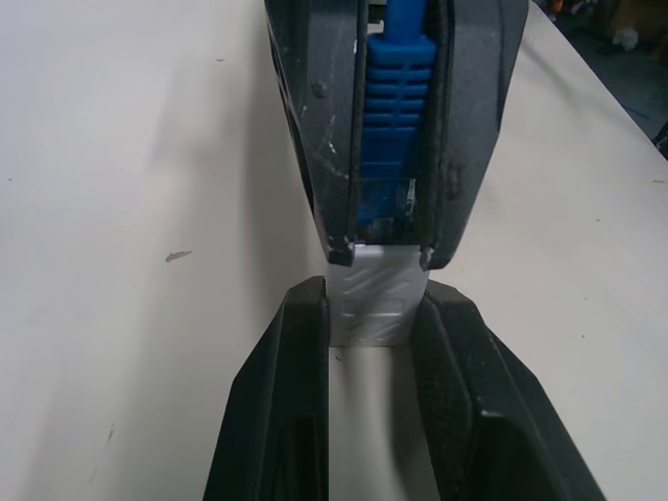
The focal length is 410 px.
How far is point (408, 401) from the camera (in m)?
0.09
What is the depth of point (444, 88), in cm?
6.1
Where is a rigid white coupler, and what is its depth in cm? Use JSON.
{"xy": [370, 296], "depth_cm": 8.3}
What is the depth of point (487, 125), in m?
0.06
